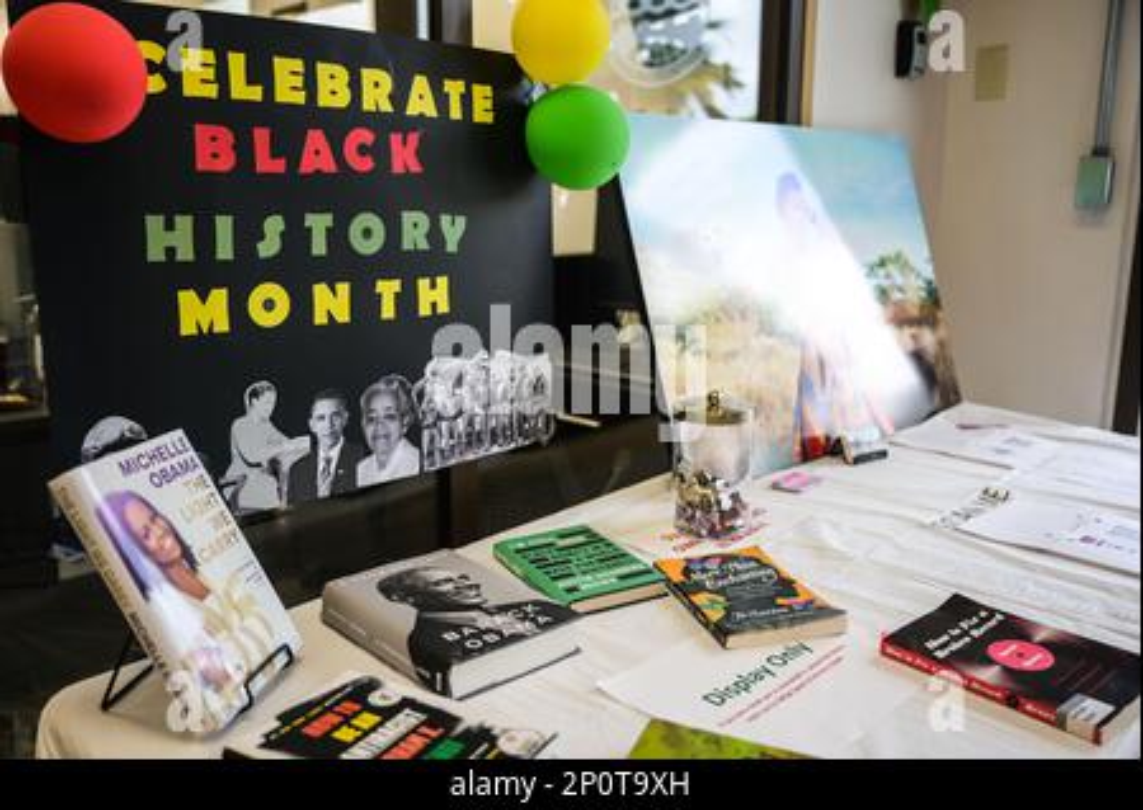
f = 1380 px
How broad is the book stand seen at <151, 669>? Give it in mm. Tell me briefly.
The book stand seen at <151, 669> is roughly 143 millimetres across.
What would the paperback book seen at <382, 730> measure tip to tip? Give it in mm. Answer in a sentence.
The object referred to as the paperback book seen at <382, 730> is roughly 235 millimetres long.
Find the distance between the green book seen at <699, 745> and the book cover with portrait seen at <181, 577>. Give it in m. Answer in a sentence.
Between the green book seen at <699, 745> and the book cover with portrait seen at <181, 577>, the distance is 0.410 metres.
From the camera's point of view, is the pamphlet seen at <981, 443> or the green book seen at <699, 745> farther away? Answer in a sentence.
Between the green book seen at <699, 745> and the pamphlet seen at <981, 443>, the one lying at greater depth is the pamphlet.
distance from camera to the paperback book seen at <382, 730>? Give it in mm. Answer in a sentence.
Seen from the camera, the paperback book seen at <382, 730> lies at a depth of 1013 millimetres.
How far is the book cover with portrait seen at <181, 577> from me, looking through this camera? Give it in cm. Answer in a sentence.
The range from the camera to the book cover with portrait seen at <181, 577> is 104.7 centimetres.
